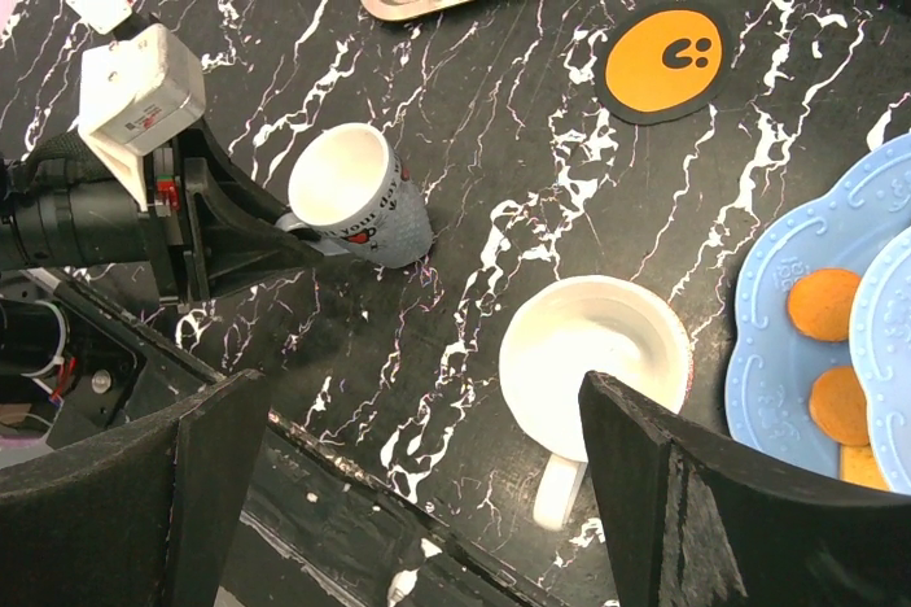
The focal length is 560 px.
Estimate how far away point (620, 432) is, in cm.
11.6
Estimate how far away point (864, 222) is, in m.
0.32
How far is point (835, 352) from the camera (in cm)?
31.6
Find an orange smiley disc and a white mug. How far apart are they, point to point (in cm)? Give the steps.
Orange smiley disc: pixel (668, 55), depth ≈ 36.9 cm
White mug: pixel (354, 195), depth ≈ 34.4 cm
Gap across the image ≈ 22.6 cm
Depth gap = 36.9 - 34.4 = 2.5 cm
Total distance = √(gap across the image² + depth gap²) = √(22.6² + 2.5²) = 22.7 cm
